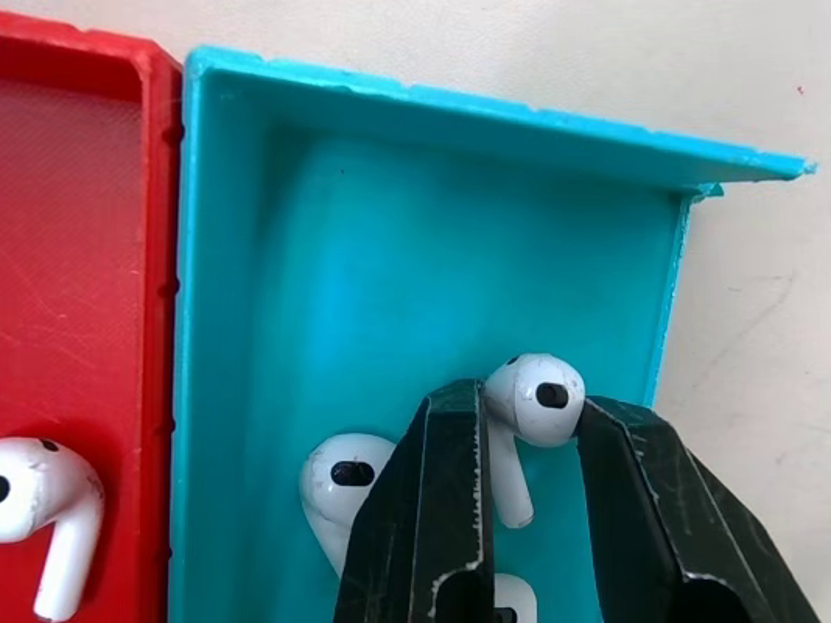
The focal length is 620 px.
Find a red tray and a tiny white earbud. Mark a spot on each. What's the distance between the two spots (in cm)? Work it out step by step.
Red tray: pixel (86, 100), depth ≈ 9.0 cm
Tiny white earbud: pixel (45, 483), depth ≈ 9.2 cm
Gap in the image plane ≈ 5.8 cm
Depth gap = 9.2 - 9.0 = 0.2 cm
Straight-line distance = √(gap in the image plane² + depth gap²) = √(5.8² + 0.2²) = 5.8 cm
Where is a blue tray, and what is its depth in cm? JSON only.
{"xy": [388, 237], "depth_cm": 10.0}
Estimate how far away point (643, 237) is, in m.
0.107
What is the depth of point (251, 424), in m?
0.100
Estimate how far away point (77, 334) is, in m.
0.098
